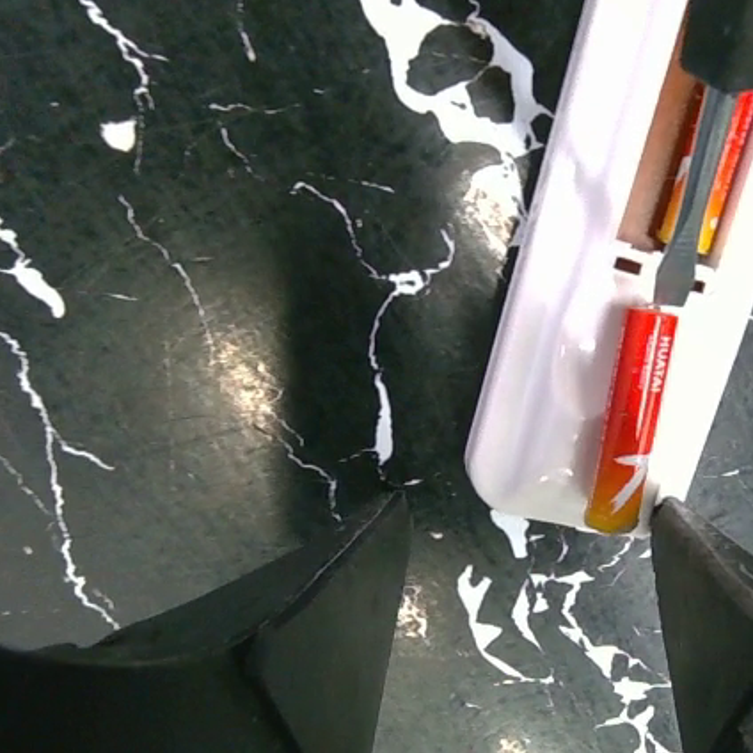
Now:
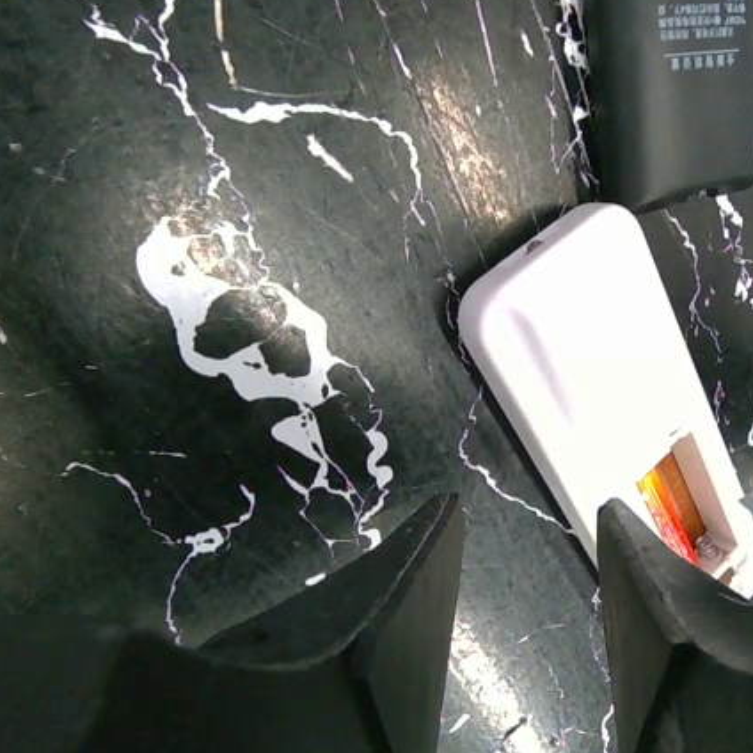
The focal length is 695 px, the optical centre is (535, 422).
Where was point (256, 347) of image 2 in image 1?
[463, 86]
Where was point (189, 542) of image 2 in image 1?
[392, 280]
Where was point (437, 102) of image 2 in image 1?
out of view
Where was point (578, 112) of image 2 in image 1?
out of view
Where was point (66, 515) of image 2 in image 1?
[293, 233]
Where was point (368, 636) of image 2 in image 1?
on the gripper
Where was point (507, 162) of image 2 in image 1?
out of view
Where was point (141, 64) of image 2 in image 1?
out of view
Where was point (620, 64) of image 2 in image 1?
out of view
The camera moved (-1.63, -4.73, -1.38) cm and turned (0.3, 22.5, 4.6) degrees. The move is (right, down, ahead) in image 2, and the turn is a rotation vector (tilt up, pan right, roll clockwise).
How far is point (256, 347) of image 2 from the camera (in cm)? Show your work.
In image 1: (463, 86)
Lens distortion: small
Corrected for the turn = (463, 86) rotated by (-0.3, -22.5, -4.6) degrees = (127, 64)
Disparity in y = 64 - 347 = -283 px
Pixels from centre = 64 - 422 = -358 px
Depth = (focal length * move down - pixels from centre * move ahead) / disparity = (695 * (-4.73) - (-358) * (-1.38)) / (-283) = (-3287.35 - 494.04) / (-283) = -3781.39 / (-283) = 13.4 cm
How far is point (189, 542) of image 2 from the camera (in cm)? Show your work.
In image 1: (392, 280)
Lens distortion: small
Corrected for the turn = (392, 280) rotated by (-0.3, -22.5, -4.6) degrees = (51, 284)
Disparity in y = 284 - 542 = -258 px
Pixels from centre = 284 - 422 = -138 px
Depth = (focal length * move down - pixels from centre * move ahead) / disparity = (695 * (-4.73) - (-138) * (-1.38)) / (-258) = (-3287.35 - 190.44) / (-258) = -3477.79 / (-258) = 13.5 cm
